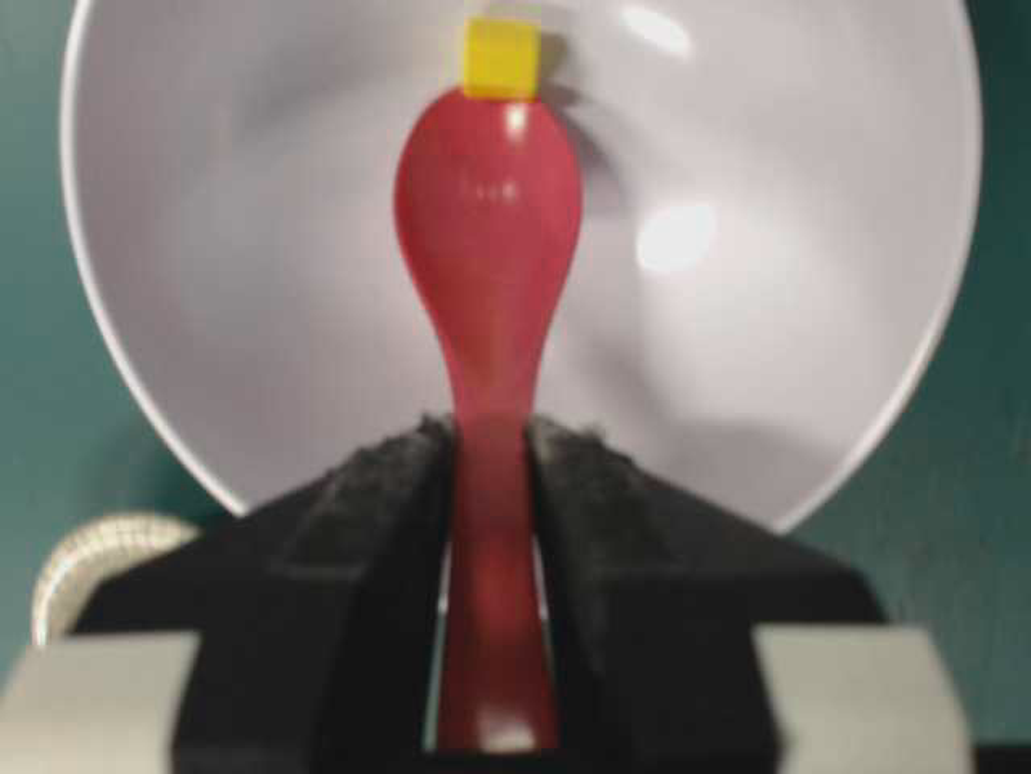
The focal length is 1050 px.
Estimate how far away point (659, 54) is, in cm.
21.9
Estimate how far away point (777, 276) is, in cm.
21.4
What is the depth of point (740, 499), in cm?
19.8
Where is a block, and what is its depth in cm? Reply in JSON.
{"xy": [500, 58], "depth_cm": 19.1}
